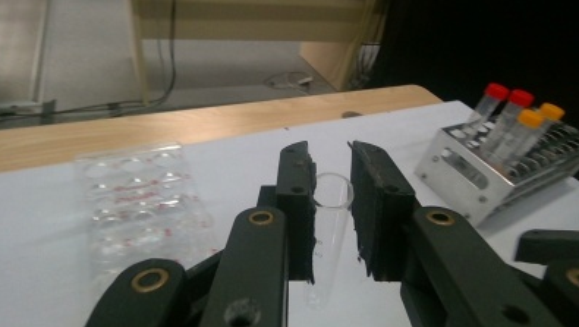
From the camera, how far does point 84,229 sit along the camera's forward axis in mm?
278

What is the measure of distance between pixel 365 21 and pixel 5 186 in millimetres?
1740

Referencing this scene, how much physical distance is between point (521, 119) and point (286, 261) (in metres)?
0.37

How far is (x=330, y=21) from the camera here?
65.09 inches

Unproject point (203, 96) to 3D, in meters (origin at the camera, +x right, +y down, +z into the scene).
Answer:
(-0.461, -0.361, 1.715)

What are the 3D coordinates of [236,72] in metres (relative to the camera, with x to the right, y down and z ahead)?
(-0.327, -0.566, 1.991)

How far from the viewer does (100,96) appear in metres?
1.56

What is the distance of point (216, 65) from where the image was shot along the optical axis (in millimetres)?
2010

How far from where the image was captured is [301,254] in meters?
0.09

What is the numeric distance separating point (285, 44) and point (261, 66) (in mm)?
496

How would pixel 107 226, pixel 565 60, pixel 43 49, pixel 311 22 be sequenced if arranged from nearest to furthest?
pixel 107 226 < pixel 565 60 < pixel 311 22 < pixel 43 49

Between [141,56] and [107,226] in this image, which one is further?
[141,56]

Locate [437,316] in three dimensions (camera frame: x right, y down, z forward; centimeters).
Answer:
(3.2, 3.3, 6.7)

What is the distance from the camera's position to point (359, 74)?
191.5 cm

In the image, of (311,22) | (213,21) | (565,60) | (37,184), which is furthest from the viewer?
(311,22)

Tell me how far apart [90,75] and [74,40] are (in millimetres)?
458

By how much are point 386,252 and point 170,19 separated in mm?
1457

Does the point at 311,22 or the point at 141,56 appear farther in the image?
the point at 311,22

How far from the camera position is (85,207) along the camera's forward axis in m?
0.21

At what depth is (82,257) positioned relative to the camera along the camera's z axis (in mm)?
259

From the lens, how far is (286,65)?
2.21m

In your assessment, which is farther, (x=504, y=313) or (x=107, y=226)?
(x=107, y=226)
